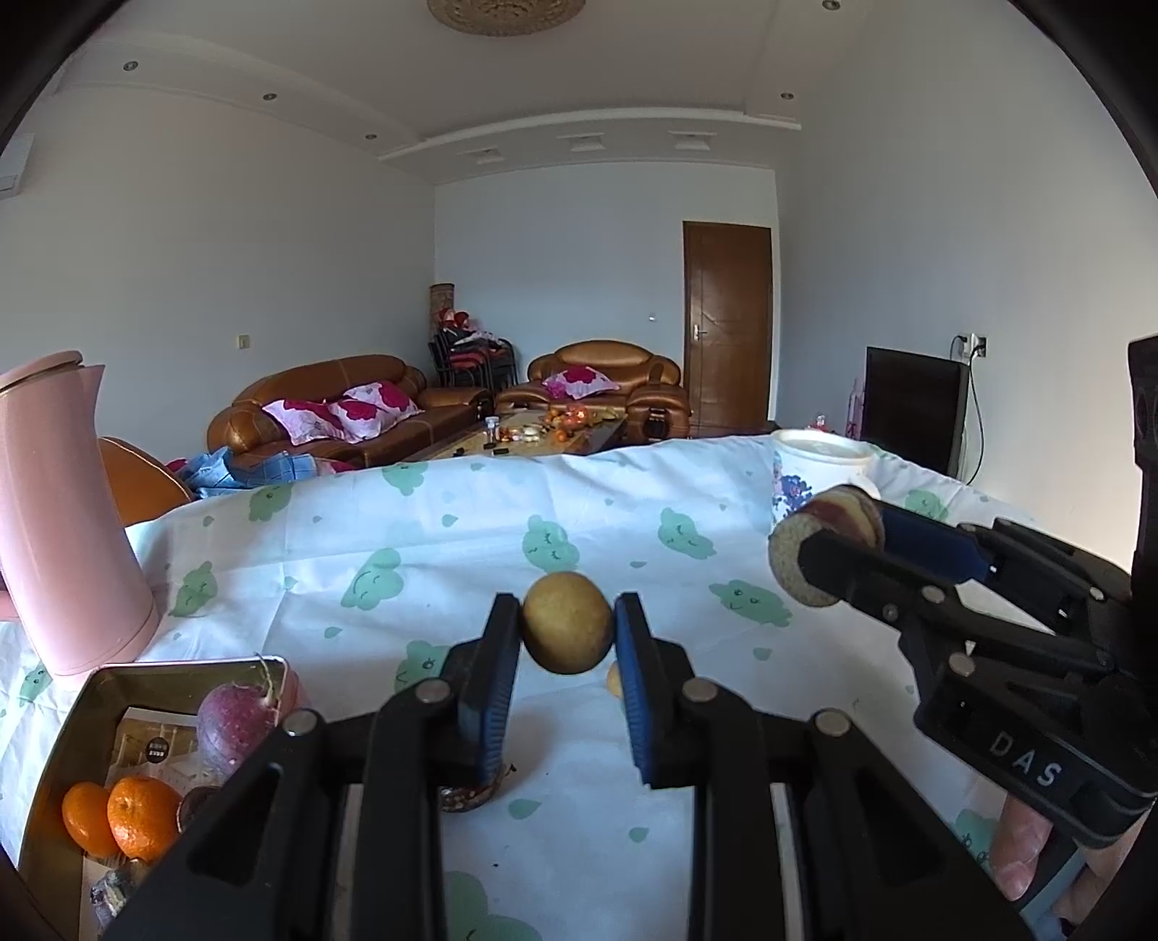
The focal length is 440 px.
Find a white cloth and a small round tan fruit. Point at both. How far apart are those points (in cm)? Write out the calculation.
White cloth: pixel (331, 573), depth: about 31.7 cm
Small round tan fruit: pixel (564, 609), depth: about 10.8 cm
Offset across the image: about 19.2 cm
Depth offset = 31.7 - 10.8 = 20.9 cm
Total distance = sqrt(offset across the image^2 + depth offset^2) = sqrt(19.2^2 + 20.9^2) = 28.4 cm
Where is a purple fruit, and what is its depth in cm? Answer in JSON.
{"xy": [235, 716], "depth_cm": 12.8}
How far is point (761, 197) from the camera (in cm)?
333.5
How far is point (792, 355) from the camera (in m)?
3.52
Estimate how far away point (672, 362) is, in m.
3.77
